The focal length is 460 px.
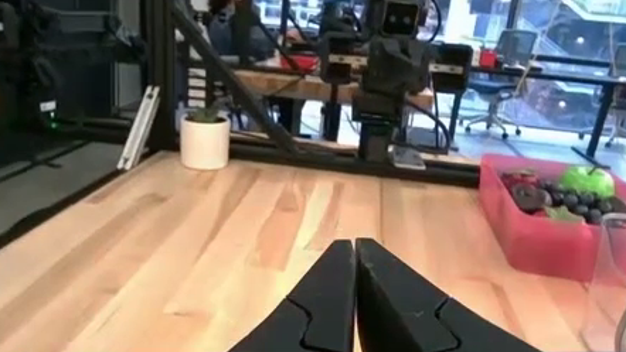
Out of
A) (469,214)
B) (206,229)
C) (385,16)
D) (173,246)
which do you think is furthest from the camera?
(469,214)

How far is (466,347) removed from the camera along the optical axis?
6.0 centimetres

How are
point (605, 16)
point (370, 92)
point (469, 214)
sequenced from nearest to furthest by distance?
1. point (469, 214)
2. point (370, 92)
3. point (605, 16)

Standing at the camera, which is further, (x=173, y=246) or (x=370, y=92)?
(x=370, y=92)

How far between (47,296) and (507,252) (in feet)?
1.50

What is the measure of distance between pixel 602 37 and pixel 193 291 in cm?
527.5

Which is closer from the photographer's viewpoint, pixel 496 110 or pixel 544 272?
pixel 544 272

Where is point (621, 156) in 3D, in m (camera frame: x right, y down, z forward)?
(3.086, -0.197, 4.545)

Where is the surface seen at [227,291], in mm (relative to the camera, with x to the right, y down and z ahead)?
(-77, 104, 413)

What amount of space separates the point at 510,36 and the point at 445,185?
14.431ft

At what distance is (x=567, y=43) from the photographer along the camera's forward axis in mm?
4572

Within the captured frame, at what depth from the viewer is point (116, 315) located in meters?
0.37

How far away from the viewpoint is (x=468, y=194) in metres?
0.72

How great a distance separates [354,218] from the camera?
1.949 feet

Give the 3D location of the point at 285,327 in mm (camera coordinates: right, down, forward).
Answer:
(-4, 22, 65)

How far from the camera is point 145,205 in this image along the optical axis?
570 millimetres

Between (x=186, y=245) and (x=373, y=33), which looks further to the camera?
(x=373, y=33)

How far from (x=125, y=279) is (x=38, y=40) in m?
0.55

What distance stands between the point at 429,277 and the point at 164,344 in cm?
26.2

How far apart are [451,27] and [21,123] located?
4.56 meters

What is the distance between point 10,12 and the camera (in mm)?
706

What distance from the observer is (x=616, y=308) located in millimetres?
355

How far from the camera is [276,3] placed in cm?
471.0
